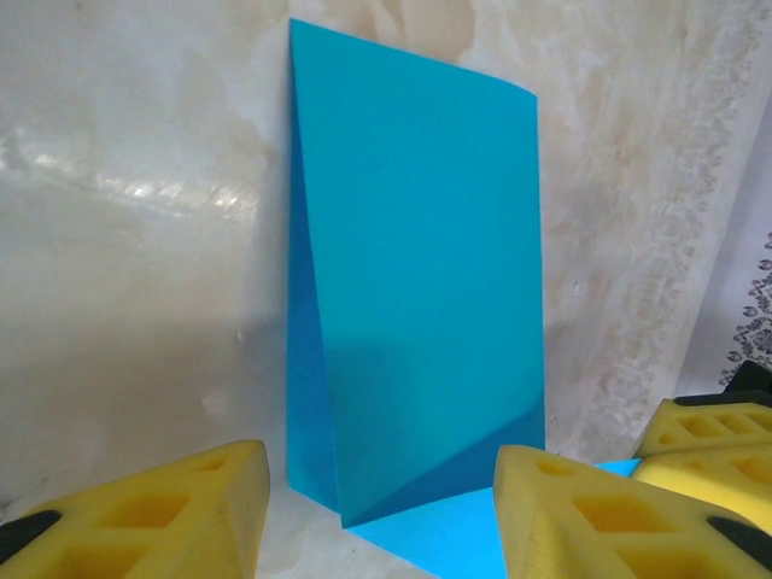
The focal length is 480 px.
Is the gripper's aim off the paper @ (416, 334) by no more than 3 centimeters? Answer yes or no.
yes
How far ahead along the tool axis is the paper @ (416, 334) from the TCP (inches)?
1.2
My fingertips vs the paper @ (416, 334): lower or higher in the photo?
lower
